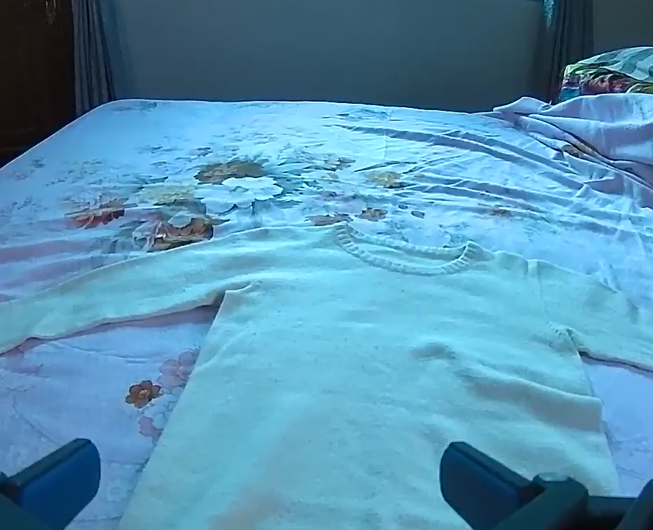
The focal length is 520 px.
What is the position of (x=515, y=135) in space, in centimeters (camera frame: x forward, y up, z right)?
(123.4, 33.2, 47.9)

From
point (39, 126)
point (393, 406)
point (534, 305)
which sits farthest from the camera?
point (39, 126)

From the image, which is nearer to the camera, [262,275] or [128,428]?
[128,428]

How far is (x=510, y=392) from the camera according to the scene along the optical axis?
1.446 feet

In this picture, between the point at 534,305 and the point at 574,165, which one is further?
the point at 574,165

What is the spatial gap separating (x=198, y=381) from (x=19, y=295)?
0.300m

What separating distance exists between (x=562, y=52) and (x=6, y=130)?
2.560 meters

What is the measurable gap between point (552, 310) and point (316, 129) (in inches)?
30.19

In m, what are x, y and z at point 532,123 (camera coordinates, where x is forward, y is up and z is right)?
(1.236, 0.368, 0.528)

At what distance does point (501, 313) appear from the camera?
556 millimetres

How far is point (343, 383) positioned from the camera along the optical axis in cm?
44.5

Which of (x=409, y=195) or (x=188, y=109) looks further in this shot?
(x=188, y=109)

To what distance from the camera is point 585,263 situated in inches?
26.04

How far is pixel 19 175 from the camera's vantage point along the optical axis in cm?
92.2

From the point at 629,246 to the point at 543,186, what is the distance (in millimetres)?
237

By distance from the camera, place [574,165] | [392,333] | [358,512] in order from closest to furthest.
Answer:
1. [358,512]
2. [392,333]
3. [574,165]

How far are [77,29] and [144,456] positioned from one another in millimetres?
2118

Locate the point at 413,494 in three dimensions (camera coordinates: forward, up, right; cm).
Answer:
(34.6, -16.2, 6.5)

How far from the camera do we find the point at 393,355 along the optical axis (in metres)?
0.486

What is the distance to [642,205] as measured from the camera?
2.873 feet

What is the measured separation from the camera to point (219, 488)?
13.29 inches

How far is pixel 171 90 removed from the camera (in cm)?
210.5

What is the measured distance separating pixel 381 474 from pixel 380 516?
1.49 inches
